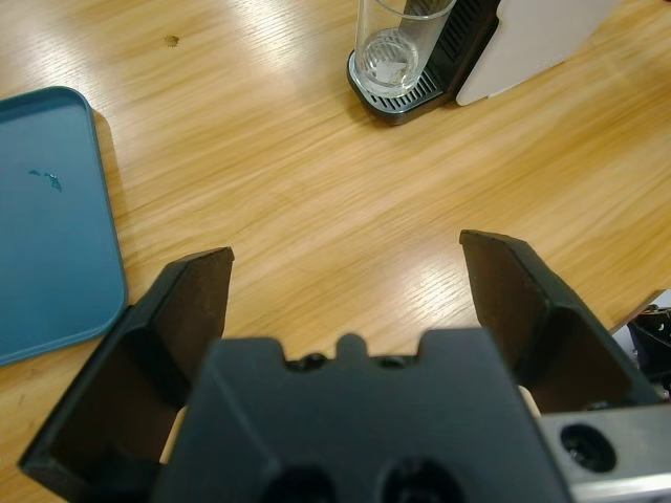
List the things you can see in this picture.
A blue tray, a clear glass on a black slotted stand, part of a white and black appliance, a wooden table and a dark gripper are in view.
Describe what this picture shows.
A dark two-jawed gripper is held over a light wooden table, with a blue tray on the left and a clear glass on the slotted black base of a white and black appliance at the top.
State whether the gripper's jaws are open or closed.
The gripper's jaws are open, with a wide gap between them.
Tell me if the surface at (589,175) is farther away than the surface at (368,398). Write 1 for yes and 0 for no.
1
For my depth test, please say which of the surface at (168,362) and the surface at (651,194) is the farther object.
The surface at (651,194).
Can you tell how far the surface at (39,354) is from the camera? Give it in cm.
Approx. 24.6 cm.
